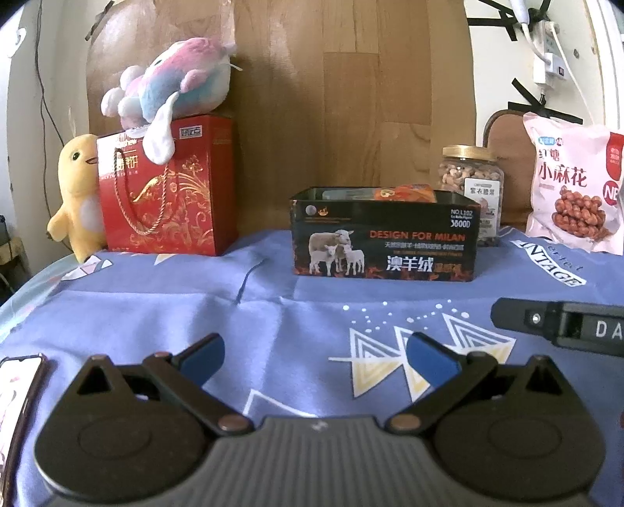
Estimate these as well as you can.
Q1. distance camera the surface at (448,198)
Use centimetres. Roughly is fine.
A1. Maybe 36 cm.

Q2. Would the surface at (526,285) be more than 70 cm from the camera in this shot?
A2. No.

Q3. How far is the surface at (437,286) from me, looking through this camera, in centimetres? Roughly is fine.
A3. About 28 cm.

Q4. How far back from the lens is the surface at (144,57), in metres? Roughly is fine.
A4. About 0.36 m from the camera.

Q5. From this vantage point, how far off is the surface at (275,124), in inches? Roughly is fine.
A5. Close to 17 in.

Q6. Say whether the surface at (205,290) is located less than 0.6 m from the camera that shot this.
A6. Yes.

